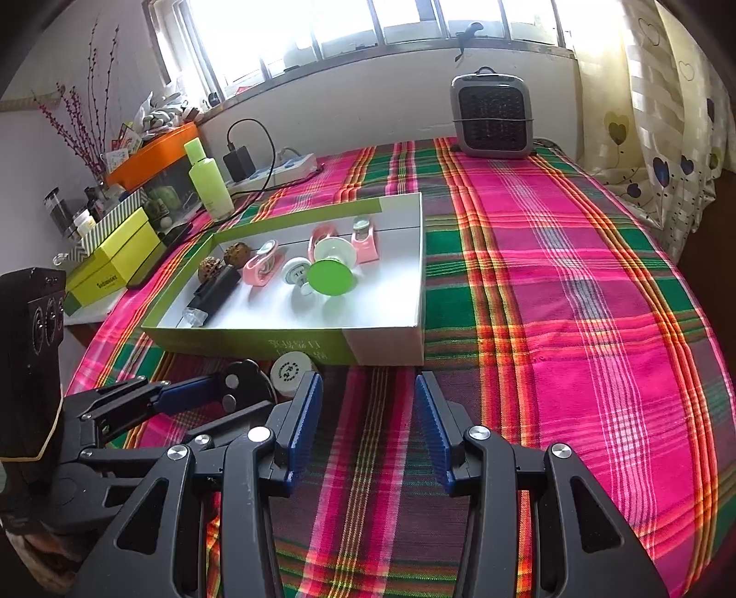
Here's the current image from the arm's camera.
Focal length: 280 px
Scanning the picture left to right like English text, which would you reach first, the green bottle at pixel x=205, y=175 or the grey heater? the green bottle
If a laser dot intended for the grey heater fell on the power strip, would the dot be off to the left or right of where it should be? left
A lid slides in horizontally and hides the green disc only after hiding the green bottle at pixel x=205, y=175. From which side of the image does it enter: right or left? left
